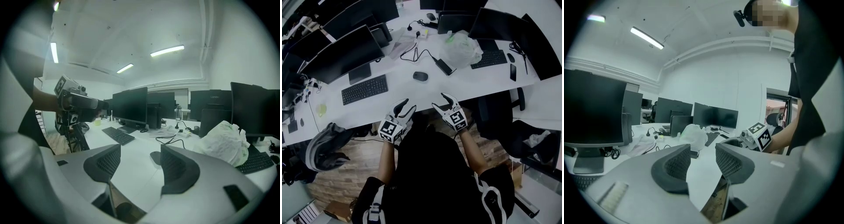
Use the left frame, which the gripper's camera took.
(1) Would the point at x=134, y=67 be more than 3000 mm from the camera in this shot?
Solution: Yep
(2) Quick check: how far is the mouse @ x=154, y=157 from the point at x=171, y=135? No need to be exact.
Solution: 300 mm
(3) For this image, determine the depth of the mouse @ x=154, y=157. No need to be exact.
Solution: 310 mm
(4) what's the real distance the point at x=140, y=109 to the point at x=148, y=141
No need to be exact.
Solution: 280 mm
